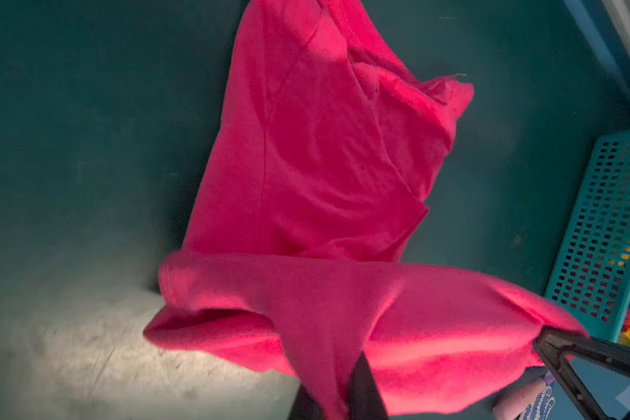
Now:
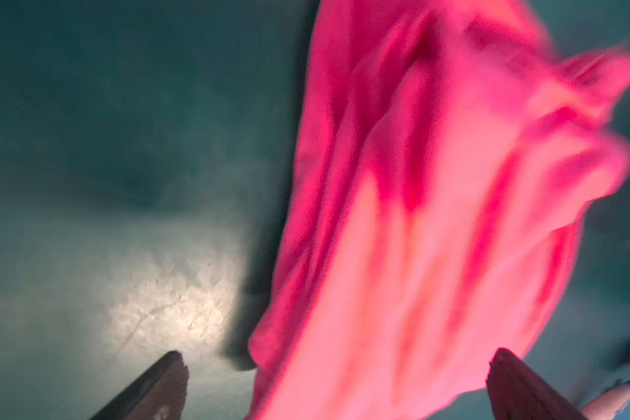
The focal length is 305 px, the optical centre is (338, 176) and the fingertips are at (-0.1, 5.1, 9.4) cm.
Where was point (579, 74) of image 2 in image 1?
[429, 90]
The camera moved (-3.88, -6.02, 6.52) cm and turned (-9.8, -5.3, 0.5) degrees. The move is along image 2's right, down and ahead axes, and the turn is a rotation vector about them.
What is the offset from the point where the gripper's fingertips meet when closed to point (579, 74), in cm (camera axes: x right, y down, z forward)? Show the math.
In image 1: (429, 90)
Lens distortion: small
Corrected for the turn = (429, 90) rotated by (9.8, 5.3, -0.5) degrees = (467, 25)
Disparity in x = 467 - 579 = -112 px
Pixels from centre = 467 - 338 = 129 px
Depth = (focal length * move right - pixels from centre * move ahead) / disparity = (305 * (-3.88) - 129 * 6.52) / (-112) = (-1183.4 - 841.08) / (-112) = -2024.48 / (-112) = 18.1 cm
Right of the camera ≈ 14.4 cm
Down from the camera ≈ -5.7 cm
From the fingertips = (right, down, depth) - fingertips = (14.4, -5.7, 18.1) - (-0.1, 5.1, 9.4) = (14.5, -10.8, 8.7) cm
Between the fingers? no
